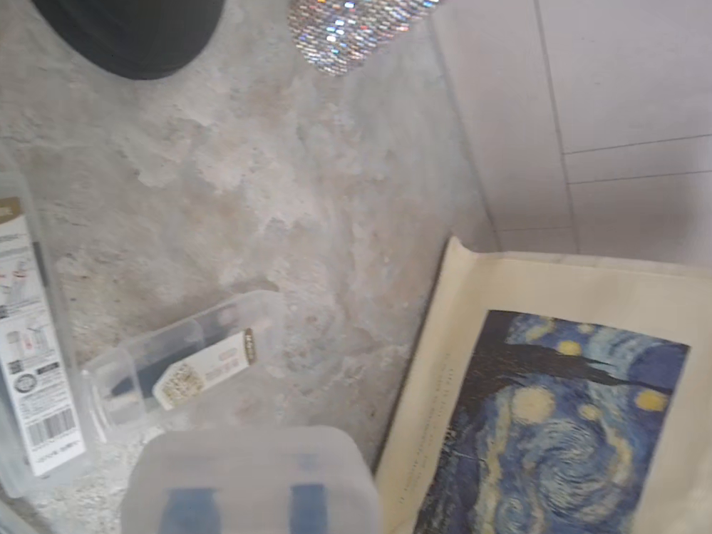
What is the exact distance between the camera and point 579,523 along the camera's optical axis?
1.108 feet

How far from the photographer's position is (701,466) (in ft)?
1.077

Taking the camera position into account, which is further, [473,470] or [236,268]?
[473,470]

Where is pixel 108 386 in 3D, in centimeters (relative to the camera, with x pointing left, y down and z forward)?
(12.2, 5.5, 21.3)

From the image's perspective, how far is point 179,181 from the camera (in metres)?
0.250

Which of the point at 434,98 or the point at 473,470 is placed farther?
the point at 434,98

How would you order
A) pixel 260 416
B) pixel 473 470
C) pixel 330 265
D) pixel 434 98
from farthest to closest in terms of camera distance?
pixel 434 98 → pixel 473 470 → pixel 330 265 → pixel 260 416

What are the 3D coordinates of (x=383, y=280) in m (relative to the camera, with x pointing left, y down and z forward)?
(-0.019, 0.013, 0.419)

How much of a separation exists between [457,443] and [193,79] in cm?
32.4

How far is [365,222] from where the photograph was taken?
39.5cm

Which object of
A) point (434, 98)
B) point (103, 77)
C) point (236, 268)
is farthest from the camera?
point (434, 98)

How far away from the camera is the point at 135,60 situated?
21.8cm

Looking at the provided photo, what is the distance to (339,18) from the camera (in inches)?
7.29

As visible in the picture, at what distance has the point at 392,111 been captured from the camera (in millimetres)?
417

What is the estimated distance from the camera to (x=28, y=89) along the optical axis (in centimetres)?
18.8

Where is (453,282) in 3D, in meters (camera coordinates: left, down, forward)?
(-0.089, 0.018, 0.497)

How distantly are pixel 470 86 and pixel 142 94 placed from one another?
377 millimetres

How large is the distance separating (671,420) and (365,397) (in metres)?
0.202

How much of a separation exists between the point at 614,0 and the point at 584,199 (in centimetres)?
18.3

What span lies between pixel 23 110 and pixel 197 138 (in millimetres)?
90

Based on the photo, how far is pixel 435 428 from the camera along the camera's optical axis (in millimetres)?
428

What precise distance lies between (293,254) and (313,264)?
22 mm

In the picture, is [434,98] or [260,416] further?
[434,98]
